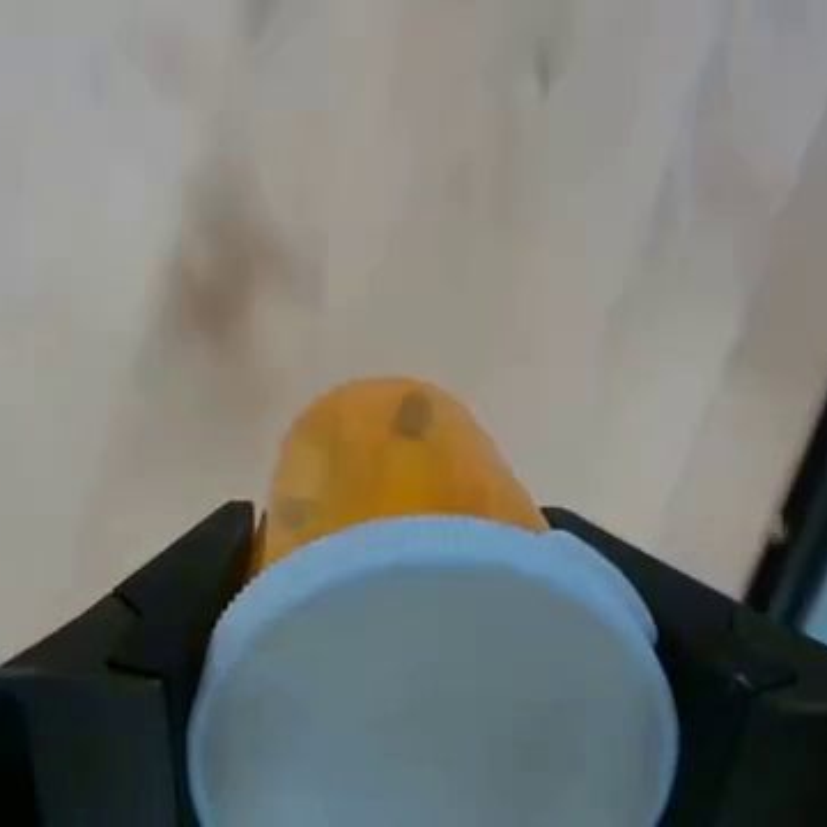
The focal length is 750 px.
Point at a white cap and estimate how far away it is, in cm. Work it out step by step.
Location: (433, 692)
Edges: (203, 671), (662, 671)
Span in the image = 662 - 203 = 459 px
Physical span ≈ 3.8 cm
Distance from the camera = focal length * physical span / span in the image = 750 * 3.8 / 459 = 6.2 cm
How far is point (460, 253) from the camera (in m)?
0.236
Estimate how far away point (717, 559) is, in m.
0.272
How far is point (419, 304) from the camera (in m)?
0.236
